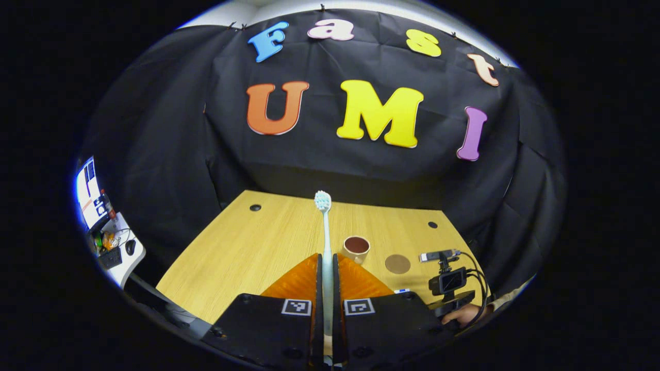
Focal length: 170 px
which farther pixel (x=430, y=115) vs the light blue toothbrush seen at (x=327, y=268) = pixel (x=430, y=115)
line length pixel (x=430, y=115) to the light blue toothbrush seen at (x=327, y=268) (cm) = 73.1
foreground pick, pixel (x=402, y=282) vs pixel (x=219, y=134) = pixel (x=402, y=282)
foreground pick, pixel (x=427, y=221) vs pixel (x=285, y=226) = pixel (x=285, y=226)
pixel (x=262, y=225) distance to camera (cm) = 58.1
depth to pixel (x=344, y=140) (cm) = 65.6
